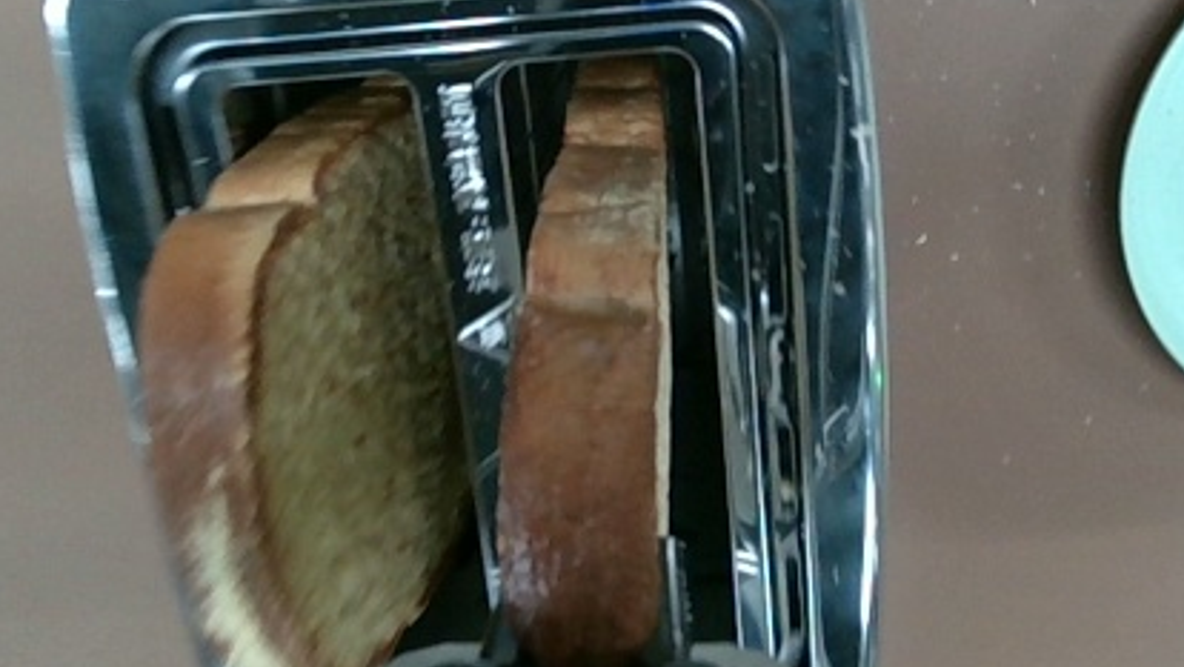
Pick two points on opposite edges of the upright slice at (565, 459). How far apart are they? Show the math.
True size ≈ 1.9 cm
Edge pixels: (499, 459), (664, 459)
Size in pixels = 664 - 499 = 165 px
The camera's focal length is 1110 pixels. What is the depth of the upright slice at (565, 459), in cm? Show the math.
Depth = focal length × true size / size in pixels = 1110 × 1.9 / 165 = 12.8 cm
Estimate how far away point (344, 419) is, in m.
0.21
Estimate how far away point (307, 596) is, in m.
0.19
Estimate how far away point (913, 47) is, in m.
0.38
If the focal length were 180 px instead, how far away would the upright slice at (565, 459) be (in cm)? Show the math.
Depth = focal length × true size / size in pixels = 180 × 1.9 / 165 = 2.1 cm
